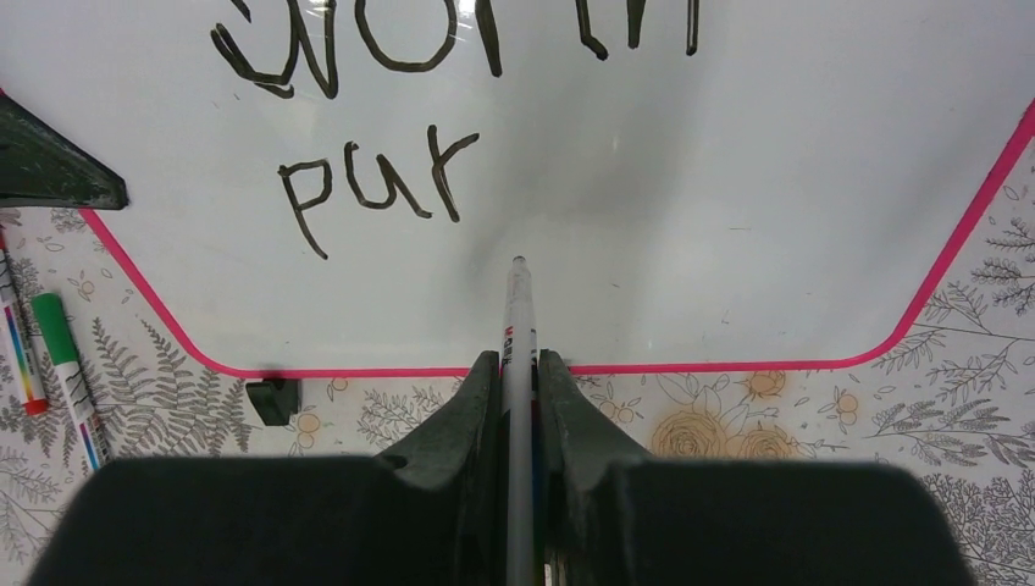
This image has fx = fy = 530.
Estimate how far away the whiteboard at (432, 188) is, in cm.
19.9
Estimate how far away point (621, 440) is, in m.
0.088
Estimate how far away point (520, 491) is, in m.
0.092
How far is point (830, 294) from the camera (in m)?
0.229
